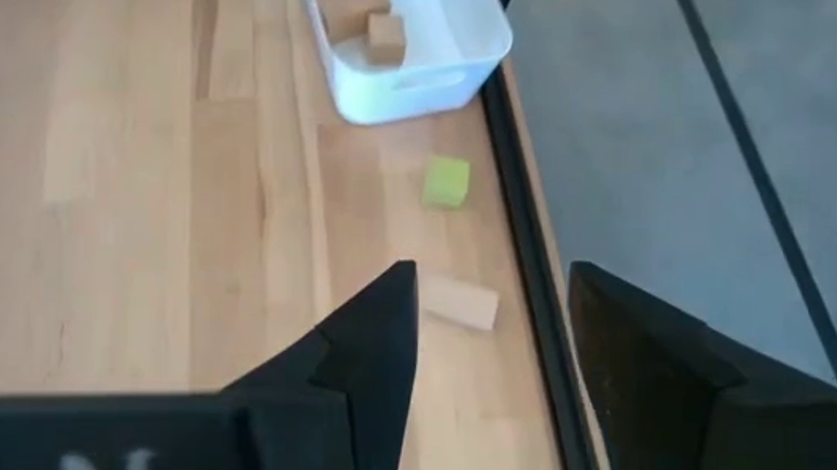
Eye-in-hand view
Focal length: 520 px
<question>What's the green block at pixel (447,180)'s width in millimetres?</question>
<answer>33 millimeters.</answer>
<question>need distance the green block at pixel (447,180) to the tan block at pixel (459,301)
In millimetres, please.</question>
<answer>93 millimeters.</answer>
